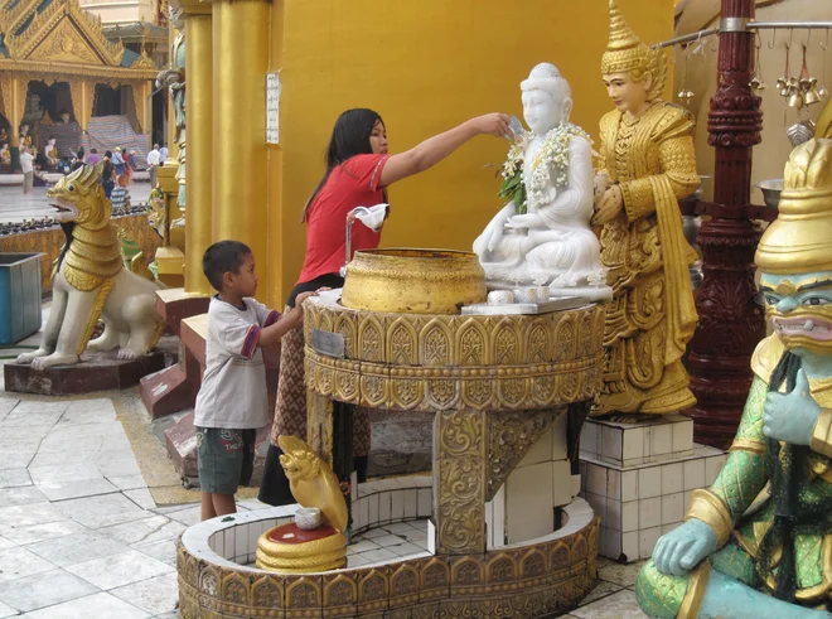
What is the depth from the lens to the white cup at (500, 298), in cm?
395.5
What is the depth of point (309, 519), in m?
4.059
